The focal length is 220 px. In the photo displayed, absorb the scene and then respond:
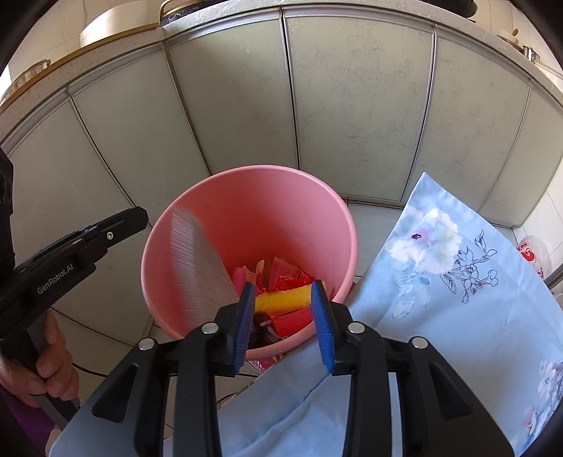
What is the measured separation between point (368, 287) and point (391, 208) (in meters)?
0.744

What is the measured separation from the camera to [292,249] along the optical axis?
35.0 cm

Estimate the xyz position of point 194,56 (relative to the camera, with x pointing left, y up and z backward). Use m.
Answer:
(0.267, 0.534, -0.457)

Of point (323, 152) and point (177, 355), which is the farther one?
point (323, 152)

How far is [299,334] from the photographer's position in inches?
5.52

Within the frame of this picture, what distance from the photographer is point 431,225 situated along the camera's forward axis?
0.609 feet

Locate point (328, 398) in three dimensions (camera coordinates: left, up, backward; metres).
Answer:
(-0.033, -0.119, -0.117)

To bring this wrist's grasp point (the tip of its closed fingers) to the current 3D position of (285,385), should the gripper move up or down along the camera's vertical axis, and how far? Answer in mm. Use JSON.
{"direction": "down", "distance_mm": 72}

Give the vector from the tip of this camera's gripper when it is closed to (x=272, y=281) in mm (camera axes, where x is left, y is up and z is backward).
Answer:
(17, -46, -222)

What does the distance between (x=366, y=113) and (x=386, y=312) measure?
57.8 centimetres

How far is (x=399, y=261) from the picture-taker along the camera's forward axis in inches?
6.81

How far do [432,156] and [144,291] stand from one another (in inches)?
31.36

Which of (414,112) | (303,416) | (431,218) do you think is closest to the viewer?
(303,416)

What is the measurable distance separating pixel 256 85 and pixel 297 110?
5.78 inches

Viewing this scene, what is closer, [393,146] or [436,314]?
[436,314]

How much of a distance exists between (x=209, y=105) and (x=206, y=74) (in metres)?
0.116

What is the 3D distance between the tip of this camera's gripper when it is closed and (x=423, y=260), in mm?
133

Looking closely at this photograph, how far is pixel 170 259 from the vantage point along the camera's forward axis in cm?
23.0

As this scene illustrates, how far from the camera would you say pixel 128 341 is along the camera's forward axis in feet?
1.561

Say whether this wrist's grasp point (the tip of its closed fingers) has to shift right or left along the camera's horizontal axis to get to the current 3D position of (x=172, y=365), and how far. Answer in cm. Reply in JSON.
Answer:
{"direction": "left", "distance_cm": 4.0}

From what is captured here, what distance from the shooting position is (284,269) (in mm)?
366

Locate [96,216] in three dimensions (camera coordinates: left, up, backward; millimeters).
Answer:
(441, 35, -372)

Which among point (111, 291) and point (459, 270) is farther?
point (111, 291)

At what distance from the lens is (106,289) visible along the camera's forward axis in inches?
16.15

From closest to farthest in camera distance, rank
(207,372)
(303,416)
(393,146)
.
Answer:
(207,372), (303,416), (393,146)

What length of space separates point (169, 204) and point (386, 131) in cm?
73.1

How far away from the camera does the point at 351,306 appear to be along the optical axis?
6.18 inches
